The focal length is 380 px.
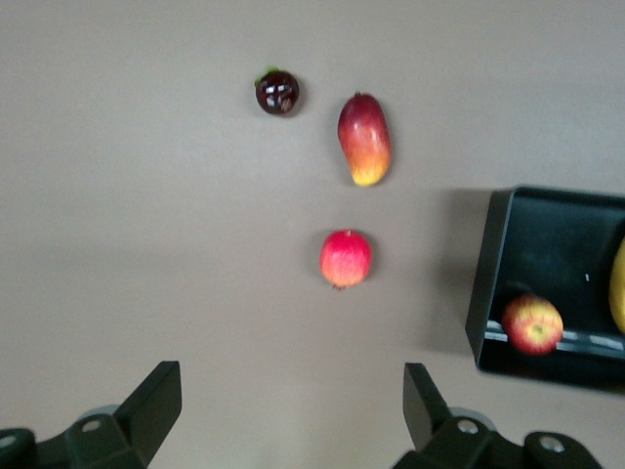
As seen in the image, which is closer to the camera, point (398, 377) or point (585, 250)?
point (585, 250)

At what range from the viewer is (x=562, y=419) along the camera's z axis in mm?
579

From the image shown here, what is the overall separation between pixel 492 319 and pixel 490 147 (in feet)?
0.834

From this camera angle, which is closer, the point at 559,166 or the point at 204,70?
the point at 559,166

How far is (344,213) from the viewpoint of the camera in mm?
572

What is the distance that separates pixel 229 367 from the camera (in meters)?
0.649

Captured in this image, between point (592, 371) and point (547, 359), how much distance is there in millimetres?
53

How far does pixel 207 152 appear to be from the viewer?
58.7 centimetres

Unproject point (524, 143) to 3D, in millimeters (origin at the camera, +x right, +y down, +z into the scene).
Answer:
(288, -132, 518)

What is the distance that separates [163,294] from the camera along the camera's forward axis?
2.116 ft

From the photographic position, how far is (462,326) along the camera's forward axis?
1.893ft

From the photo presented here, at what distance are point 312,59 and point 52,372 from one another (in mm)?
730

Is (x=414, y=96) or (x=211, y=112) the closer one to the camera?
(x=414, y=96)

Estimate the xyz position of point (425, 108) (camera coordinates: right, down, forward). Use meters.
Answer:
(0.154, -0.182, 0.529)

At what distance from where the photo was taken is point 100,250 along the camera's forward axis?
25.54 inches

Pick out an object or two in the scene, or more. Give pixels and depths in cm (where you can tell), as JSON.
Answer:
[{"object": "box wall", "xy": [493, 254], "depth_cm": 47.5}, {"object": "banana", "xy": [618, 283]}, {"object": "apple", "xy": [533, 324], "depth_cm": 49.5}, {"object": "red-orange mango", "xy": [364, 138], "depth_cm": 49.6}, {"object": "dark purple fruit", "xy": [278, 93], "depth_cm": 51.0}, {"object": "evenly red round fruit", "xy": [346, 258], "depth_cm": 51.1}]

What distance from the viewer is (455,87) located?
51.8 cm

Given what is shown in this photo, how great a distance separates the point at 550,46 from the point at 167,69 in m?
0.541
